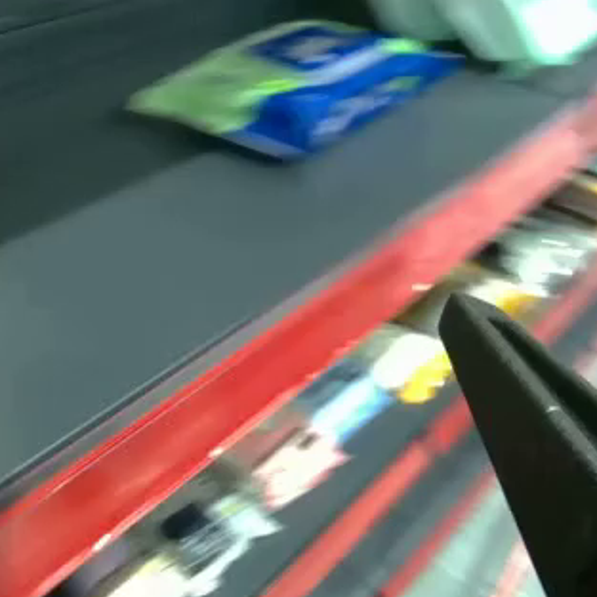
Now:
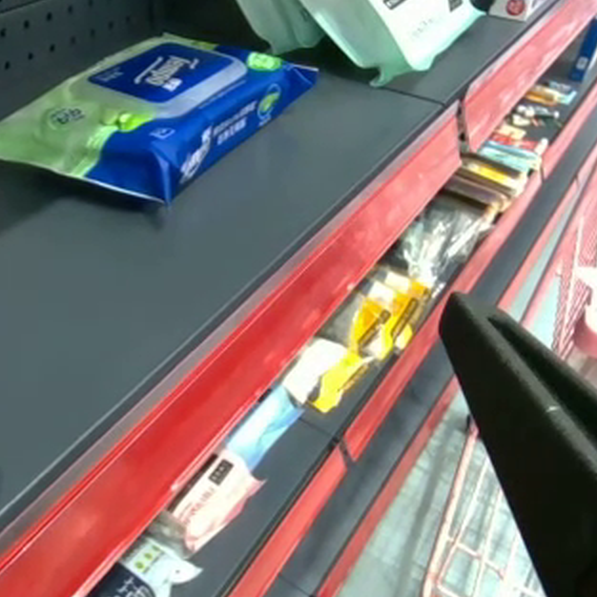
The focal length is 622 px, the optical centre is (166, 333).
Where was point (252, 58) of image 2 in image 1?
[392, 41]
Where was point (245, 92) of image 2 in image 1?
[385, 71]
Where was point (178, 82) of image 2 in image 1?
[322, 58]
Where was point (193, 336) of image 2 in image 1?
[320, 266]
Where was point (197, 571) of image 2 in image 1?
[277, 527]
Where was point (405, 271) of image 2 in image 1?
[507, 280]
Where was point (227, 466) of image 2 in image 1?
[314, 438]
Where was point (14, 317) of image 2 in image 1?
[167, 238]
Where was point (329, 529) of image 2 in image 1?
[400, 531]
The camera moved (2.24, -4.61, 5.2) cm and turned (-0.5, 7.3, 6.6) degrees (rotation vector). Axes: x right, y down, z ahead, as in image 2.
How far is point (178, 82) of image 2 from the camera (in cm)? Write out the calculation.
In image 1: (322, 58)
Lens distortion: small
Corrected for the turn = (322, 58) rotated by (0.5, -7.3, -6.6) degrees = (208, 46)
Parallax in y = 46 - 82 = -36 px
Pixels from centre = 46 - 333 = -287 px
Depth = (focal length * move down - pixels from centre * move ahead) / parallax = (622 * (-4.61) - (-287) * 5.2) / (-36) = (-2867.42 - (-1492.4)) / (-36) = -1375.02 / (-36) = 38.2 cm
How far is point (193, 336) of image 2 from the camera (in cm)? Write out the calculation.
In image 1: (320, 266)
Lens distortion: small
Corrected for the turn = (320, 266) rotated by (0.5, -7.3, -6.6) degrees = (230, 250)
Parallax in y = 250 - 336 = -86 px
Pixels from centre = 250 - 333 = -83 px
Depth = (focal length * move down - pixels from centre * move ahead) / parallax = (622 * (-4.61) - (-83) * 5.2) / (-86) = (-2867.42 - (-431.6)) / (-86) = -2435.82 / (-86) = 28.3 cm
